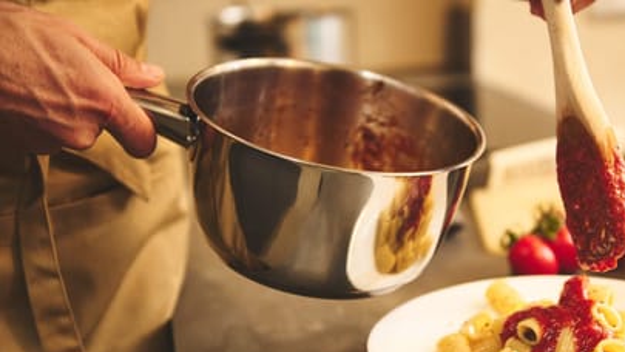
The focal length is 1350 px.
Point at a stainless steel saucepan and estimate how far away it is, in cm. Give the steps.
Pixel: (320, 172)
Opposite edges: (131, 94), (456, 209)
Size in the image = √((456 - 131)² + (209 - 94)²) = 345 px
True size ≈ 22.2 cm
Distance = focal length × true size / size in the image = 1350 × 22.2 / 345 = 86.9 cm
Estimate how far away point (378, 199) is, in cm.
83.7
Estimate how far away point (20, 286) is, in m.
0.97
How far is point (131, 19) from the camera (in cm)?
102.6
